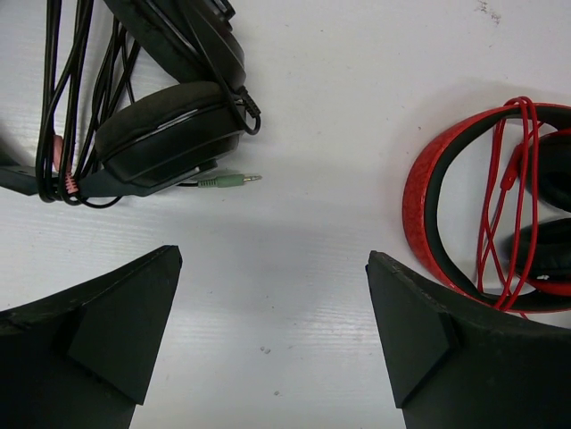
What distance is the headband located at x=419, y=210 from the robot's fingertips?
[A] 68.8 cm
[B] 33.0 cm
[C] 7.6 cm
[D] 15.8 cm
D
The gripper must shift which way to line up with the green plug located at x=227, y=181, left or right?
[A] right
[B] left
B
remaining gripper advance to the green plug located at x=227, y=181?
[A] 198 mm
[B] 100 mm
B
